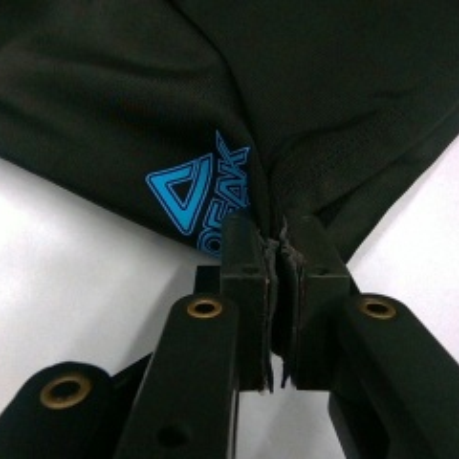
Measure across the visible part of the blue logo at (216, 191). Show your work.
True size ≈ 2.5 cm
Edges: (172, 222), (245, 173)
Apparent size = √((245 - 172)² + (222 - 173)²) = 88 px
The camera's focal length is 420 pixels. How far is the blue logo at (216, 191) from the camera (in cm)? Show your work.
Distance = focal length × true size / apparent size = 420 × 2.5 / 88 = 11.9 cm
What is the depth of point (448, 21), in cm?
15.9
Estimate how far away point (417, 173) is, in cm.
13.7
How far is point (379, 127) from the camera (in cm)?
13.3
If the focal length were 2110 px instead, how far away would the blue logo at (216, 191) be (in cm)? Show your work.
Distance = focal length × true size / apparent size = 2110 × 2.5 / 88 = 59.9 cm
